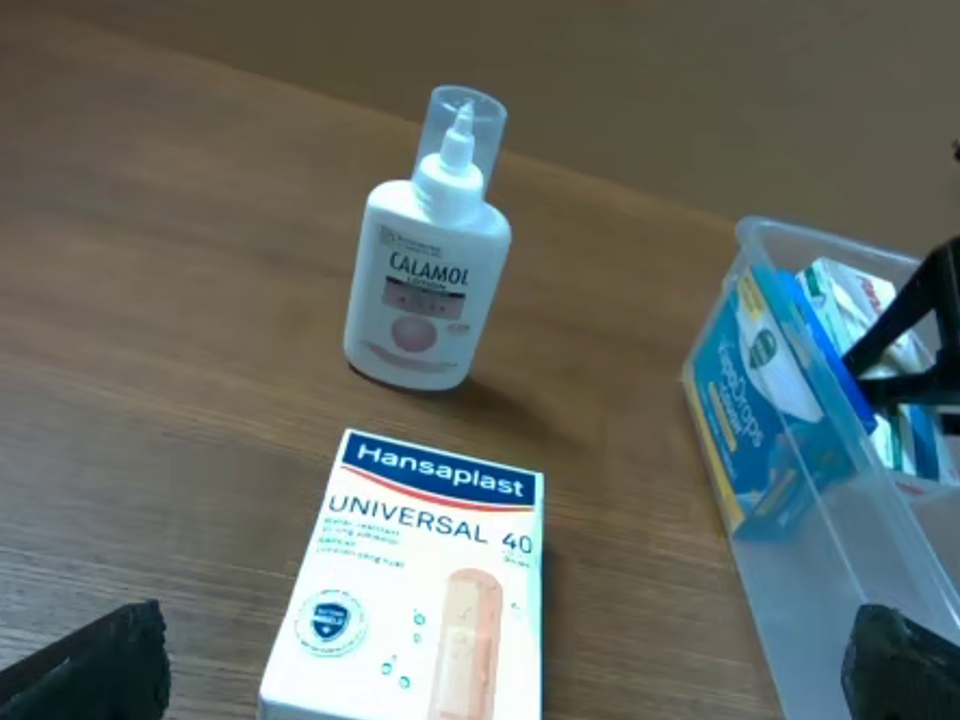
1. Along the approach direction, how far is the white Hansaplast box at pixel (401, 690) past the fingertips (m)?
The white Hansaplast box at pixel (401, 690): 0.073 metres.
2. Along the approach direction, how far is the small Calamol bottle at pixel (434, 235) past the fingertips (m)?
The small Calamol bottle at pixel (434, 235): 0.215 metres.
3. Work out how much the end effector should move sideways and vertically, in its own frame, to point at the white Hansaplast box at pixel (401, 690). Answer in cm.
It's 3.1 centimetres left and 9.5 centimetres down in the gripper's frame.
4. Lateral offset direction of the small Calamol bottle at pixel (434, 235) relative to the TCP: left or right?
That's left.
